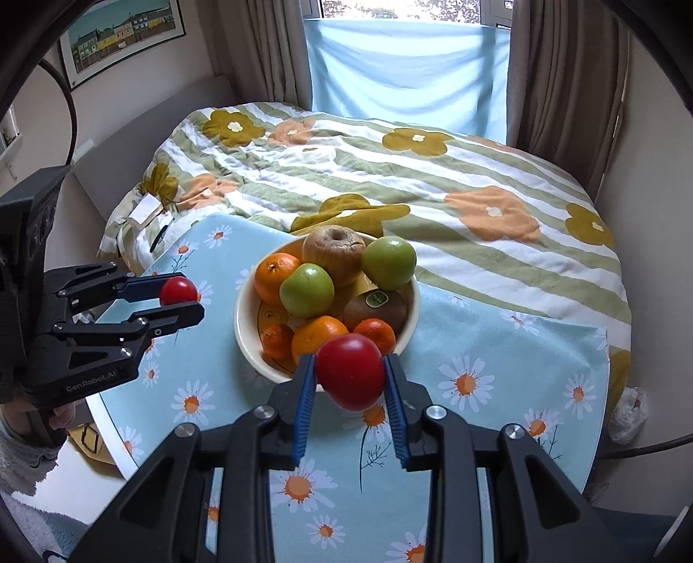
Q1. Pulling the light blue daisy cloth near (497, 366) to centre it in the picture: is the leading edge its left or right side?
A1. Left.

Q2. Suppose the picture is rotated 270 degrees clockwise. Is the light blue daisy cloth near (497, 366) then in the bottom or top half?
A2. Top.

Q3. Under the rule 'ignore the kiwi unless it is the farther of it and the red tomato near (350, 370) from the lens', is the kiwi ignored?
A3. No.

